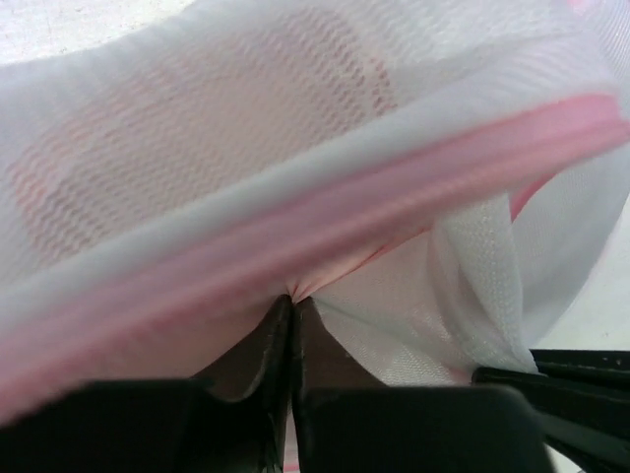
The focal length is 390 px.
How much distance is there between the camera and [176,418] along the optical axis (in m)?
0.032

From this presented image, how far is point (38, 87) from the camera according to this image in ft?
0.426

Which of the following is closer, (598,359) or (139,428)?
(139,428)

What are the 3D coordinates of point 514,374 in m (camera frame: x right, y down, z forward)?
(0.051, 0.036, 0.101)

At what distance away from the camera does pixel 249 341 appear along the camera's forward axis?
100mm

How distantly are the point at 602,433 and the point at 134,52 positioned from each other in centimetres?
16.9

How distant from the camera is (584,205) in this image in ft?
0.675

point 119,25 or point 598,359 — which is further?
point 119,25

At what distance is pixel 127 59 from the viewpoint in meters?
0.130

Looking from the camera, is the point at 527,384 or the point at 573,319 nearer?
the point at 527,384

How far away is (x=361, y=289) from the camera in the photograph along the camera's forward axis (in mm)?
155

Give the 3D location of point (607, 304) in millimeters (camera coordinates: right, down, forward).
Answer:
(170, 38, 225)

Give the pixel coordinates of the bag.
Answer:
[197, 128]

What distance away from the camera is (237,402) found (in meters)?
0.039

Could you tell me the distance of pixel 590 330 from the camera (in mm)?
227

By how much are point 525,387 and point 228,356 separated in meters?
0.073

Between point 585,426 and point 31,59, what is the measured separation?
19.0cm

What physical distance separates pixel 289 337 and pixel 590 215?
7.56 inches
